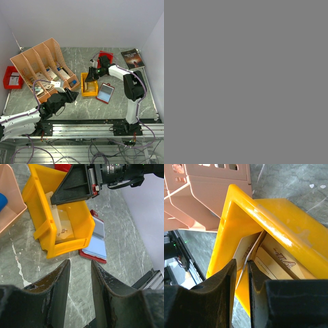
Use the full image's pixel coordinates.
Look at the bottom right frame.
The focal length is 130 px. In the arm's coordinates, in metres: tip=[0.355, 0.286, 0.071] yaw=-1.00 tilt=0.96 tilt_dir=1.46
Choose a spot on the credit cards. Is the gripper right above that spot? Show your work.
Credit cards: pixel (270, 258)
Spot straight below the gripper: (269, 250)
Error right in the image: about 0.003 m
Error up in the image: about -0.010 m
Image right, in the arm's axes = (cos(yaw), sin(yaw)) = (cos(-1.00), sin(-1.00)) = (0.540, -0.841)
Image up, in the arm's axes = (-sin(yaw), cos(yaw)) = (0.841, 0.540)
Move = error right * image right + error up * image up = 0.003 * (0.540, -0.841) + (-0.010) * (0.841, 0.540) = (-0.007, -0.008) m
New position = tip + move = (0.355, 0.286) + (-0.007, -0.008) = (0.348, 0.278) m
Distance to move = sqrt((-0.007)^2 + (-0.008)^2) = 0.011 m
Lined up (within 0.02 m)? 0.011 < 0.02, so yes
